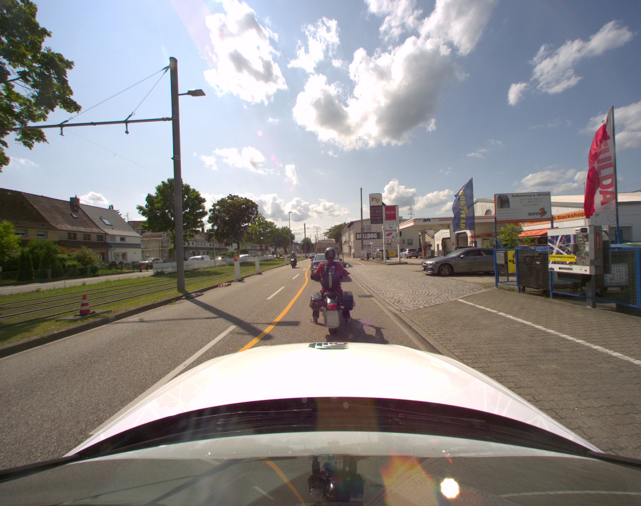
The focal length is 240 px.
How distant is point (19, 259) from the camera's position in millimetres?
21716

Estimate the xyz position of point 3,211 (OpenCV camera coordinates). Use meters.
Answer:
(-35.31, -4.39, 26.32)

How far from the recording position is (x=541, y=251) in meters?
6.70

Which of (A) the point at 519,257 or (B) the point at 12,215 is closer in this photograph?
(A) the point at 519,257

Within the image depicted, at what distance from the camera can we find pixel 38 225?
28.3 m

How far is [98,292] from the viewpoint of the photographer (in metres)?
11.6

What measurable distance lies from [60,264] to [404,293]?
95.2 ft

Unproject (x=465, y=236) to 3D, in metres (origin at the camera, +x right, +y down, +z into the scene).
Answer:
(24.60, -2.56, 41.98)

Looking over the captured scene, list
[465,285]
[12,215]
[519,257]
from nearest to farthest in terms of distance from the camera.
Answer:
[519,257] → [465,285] → [12,215]

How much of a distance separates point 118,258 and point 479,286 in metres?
48.9

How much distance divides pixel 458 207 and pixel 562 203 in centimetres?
1447

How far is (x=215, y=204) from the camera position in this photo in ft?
133

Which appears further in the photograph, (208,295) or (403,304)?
(208,295)

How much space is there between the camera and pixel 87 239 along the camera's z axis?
34025mm

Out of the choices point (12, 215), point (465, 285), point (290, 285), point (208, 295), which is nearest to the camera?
point (465, 285)

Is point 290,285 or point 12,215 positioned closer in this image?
point 290,285

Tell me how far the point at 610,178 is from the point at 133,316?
16.2 meters

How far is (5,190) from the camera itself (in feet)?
93.6

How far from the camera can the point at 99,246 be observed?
34765 millimetres

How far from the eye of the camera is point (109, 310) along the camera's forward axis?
657 centimetres

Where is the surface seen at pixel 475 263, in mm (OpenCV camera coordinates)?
(7496, 565, 11954)

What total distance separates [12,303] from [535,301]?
1786cm

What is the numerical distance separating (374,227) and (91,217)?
4792cm
